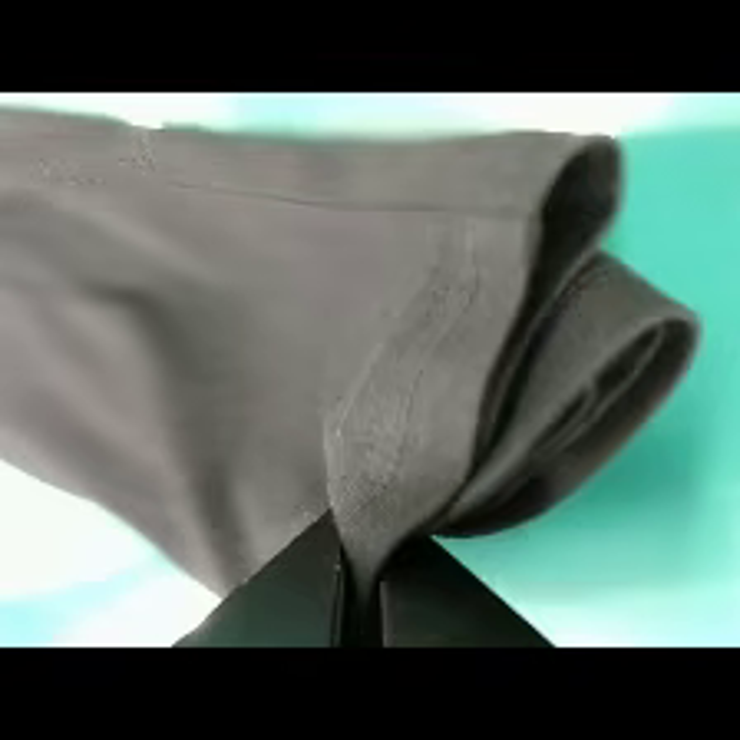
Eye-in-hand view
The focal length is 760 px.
Q: what depth is the spot at pixel <236, 606> at
Roughly is fine.
A: about 12 cm
Q: what depth is the spot at pixel <229, 619> at
Roughly is fine.
A: about 11 cm
Q: Guess how far the spot at pixel <705, 576> is from the lens. Roughly is fine.
A: about 17 cm
